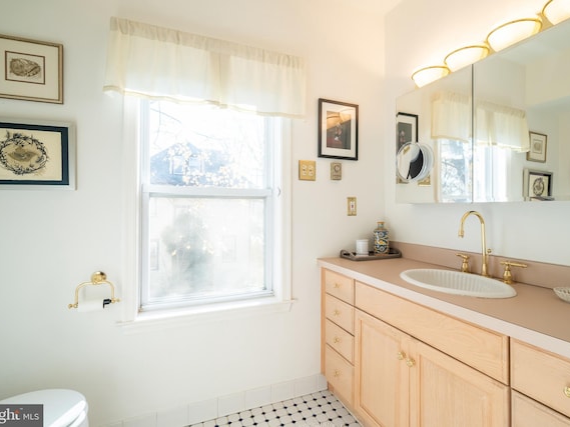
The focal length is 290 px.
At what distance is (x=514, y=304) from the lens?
101 cm

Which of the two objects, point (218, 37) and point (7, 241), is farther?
point (218, 37)

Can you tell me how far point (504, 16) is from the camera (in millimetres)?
1381

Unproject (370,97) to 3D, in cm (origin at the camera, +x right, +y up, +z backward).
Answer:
(64, 87, -212)

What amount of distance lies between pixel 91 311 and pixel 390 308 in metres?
1.50

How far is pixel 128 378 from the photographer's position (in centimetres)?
157

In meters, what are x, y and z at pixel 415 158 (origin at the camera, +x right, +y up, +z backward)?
(0.83, 0.35, -1.78)

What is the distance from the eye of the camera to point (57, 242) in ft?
4.80

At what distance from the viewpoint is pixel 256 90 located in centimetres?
174

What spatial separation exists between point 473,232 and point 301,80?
1.38 metres

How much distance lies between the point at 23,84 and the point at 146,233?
90 cm

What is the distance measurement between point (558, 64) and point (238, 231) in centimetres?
175

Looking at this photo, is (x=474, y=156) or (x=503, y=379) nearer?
(x=503, y=379)

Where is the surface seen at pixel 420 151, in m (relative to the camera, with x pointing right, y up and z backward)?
(0.84, 0.39, -1.74)

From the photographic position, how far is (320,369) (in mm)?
1980

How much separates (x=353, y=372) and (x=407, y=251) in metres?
0.87

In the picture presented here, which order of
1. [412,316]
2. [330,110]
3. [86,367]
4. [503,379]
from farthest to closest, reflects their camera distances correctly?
1. [330,110]
2. [86,367]
3. [412,316]
4. [503,379]

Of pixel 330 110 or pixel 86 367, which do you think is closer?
pixel 86 367

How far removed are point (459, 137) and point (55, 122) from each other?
207cm

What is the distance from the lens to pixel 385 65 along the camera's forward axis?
2.16m

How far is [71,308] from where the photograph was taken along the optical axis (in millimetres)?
1478

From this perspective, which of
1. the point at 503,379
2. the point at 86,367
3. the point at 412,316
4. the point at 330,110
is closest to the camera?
the point at 503,379

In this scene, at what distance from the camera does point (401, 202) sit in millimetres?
1871
